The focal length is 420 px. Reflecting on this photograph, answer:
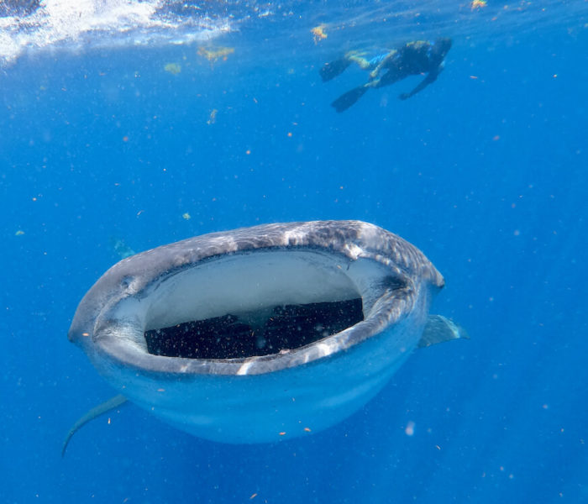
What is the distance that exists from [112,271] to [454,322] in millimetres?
3961

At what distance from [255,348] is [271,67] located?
29.2m

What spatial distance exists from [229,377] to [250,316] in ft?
4.04

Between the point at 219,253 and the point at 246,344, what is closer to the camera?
the point at 219,253

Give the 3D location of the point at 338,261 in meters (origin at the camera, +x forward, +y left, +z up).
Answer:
(2.03, -0.22, -0.05)

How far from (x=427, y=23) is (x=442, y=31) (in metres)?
2.52

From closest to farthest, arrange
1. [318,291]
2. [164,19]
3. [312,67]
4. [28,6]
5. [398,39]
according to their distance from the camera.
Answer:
[318,291]
[28,6]
[164,19]
[398,39]
[312,67]

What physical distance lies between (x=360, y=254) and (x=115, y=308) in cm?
116

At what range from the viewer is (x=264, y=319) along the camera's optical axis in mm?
2801

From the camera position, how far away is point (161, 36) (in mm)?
18828

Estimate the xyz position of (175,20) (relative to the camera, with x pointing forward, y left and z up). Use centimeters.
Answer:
(1653, 469, 919)

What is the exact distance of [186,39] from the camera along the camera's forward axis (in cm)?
1986

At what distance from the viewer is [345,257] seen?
196cm

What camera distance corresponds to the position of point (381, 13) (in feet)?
55.8

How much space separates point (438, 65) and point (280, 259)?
1262cm

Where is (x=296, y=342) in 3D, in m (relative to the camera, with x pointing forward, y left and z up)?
(2.86, -0.02, -0.62)

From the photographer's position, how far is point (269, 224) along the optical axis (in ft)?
8.65

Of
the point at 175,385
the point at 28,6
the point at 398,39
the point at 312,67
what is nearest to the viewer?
the point at 175,385

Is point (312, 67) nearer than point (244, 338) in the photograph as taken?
No

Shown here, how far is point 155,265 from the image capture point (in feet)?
6.20

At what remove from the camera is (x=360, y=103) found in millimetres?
42844

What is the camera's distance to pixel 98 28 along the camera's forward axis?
1659cm

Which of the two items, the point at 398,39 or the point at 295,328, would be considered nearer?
the point at 295,328
